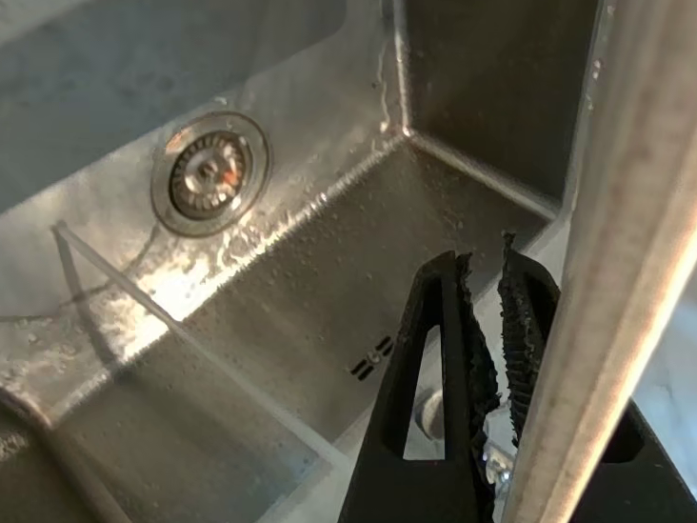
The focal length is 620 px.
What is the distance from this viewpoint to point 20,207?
17.41 inches

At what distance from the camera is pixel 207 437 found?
52.6 centimetres

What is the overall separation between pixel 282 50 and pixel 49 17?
186 mm

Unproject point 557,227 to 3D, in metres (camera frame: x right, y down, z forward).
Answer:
(0.213, -0.035, 0.611)

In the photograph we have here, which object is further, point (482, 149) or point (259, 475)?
point (482, 149)

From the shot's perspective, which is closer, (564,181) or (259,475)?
(259,475)

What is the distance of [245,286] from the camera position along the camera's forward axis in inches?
24.08

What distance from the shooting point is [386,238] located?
2.061 feet

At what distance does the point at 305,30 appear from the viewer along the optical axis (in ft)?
1.765

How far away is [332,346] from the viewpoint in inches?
22.20

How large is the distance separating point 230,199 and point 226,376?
0.521 feet

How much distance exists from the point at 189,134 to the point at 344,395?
0.817 feet

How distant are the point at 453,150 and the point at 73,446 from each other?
463 millimetres

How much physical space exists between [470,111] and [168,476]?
44.0 centimetres

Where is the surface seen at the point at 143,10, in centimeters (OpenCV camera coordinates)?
(-13.3, -16.5, 43.2)

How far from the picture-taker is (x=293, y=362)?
55.9 centimetres

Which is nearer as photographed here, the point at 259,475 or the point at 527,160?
the point at 259,475

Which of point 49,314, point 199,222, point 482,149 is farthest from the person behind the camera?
point 482,149

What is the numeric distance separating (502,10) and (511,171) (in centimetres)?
17.1

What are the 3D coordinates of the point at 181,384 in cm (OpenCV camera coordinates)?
(-14.6, 10.9, 55.8)

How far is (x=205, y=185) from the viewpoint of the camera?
54.9 centimetres

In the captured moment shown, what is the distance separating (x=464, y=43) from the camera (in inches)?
22.64

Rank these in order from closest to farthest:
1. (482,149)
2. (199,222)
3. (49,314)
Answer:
1. (49,314)
2. (199,222)
3. (482,149)
